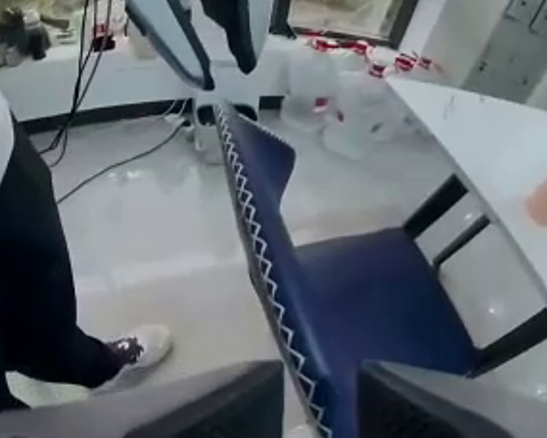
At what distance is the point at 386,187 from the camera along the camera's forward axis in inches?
56.24

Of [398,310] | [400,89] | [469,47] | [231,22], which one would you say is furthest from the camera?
[469,47]

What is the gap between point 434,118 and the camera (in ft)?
1.453

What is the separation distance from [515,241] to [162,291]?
0.980 metres

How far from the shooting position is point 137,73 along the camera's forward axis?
1313mm

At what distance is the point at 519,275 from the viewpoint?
3.764 ft

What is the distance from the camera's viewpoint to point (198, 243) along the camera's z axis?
108.9cm

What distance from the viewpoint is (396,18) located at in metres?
1.713

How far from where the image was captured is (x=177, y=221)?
113.4 centimetres

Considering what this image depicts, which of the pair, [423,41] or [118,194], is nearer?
[118,194]

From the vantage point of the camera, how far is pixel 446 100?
1.654 ft

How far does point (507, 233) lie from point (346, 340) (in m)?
0.347

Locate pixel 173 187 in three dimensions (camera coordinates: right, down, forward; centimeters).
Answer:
(-43.2, -13.5, 123.6)

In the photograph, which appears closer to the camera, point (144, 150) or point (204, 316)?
point (204, 316)

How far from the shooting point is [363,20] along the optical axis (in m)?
1.759

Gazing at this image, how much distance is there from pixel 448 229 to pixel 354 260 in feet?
3.154

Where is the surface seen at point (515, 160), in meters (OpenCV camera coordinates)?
(0.436, -0.109, 0.411)

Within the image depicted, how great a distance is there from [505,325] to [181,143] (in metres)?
1.742

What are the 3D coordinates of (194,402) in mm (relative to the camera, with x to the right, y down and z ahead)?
(-22, 48, 70)

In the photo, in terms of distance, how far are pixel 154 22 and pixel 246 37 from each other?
0.063m

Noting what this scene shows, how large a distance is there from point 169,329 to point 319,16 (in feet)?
6.480

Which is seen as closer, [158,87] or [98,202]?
[98,202]

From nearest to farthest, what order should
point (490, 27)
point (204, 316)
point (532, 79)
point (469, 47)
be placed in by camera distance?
point (204, 316), point (490, 27), point (469, 47), point (532, 79)
